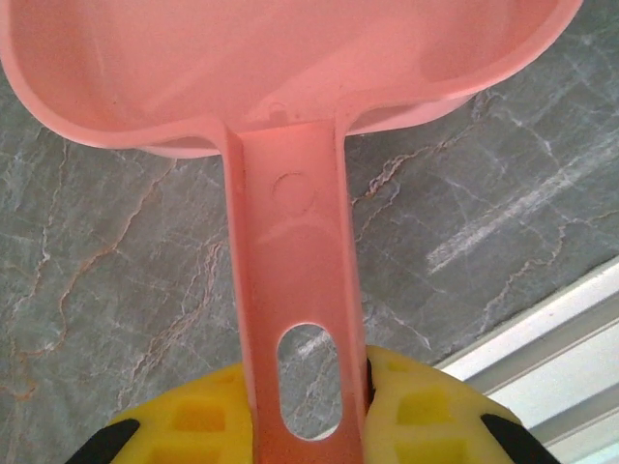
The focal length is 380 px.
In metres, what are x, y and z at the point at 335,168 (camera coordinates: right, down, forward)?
(0.007, -0.014, 0.082)

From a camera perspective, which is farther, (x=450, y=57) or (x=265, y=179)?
(x=450, y=57)

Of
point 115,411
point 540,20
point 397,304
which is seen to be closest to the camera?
point 540,20

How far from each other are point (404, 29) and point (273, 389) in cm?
10.8

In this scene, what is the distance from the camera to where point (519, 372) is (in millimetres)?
137

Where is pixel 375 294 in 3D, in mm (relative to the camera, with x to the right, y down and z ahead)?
(26, 22, 138)

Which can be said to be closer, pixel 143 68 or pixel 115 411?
pixel 143 68

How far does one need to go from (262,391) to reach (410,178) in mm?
84

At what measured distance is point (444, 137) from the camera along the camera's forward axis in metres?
0.12

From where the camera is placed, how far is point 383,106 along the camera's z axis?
76 millimetres

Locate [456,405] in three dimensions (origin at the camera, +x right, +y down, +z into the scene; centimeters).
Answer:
(2.6, 3.0, 6.5)

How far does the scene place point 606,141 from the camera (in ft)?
0.39

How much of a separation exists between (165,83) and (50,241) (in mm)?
82

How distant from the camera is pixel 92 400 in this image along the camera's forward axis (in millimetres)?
163

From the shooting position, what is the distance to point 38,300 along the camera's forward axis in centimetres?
15.7

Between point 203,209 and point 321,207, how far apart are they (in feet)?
0.23

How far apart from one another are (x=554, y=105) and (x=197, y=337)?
5.88 inches

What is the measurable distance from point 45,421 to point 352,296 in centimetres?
17.0

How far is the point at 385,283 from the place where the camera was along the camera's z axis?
5.37 inches

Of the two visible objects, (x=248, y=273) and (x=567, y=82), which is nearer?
(x=248, y=273)

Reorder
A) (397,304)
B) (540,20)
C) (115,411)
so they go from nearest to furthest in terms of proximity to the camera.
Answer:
1. (540,20)
2. (397,304)
3. (115,411)

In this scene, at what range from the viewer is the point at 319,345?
0.474ft

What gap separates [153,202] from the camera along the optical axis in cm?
14.2
